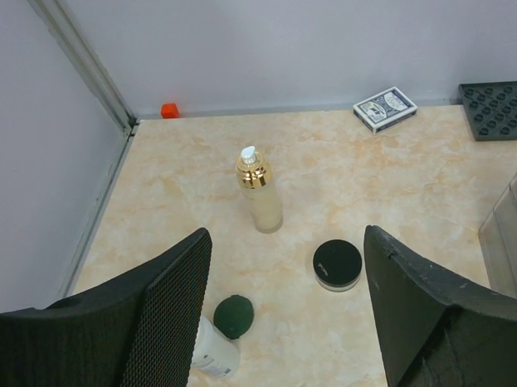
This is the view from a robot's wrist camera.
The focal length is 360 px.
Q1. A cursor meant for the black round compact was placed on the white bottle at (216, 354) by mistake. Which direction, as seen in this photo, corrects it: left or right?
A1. Right.

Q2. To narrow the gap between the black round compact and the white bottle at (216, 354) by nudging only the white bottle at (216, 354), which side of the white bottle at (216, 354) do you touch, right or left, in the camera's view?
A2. Left.

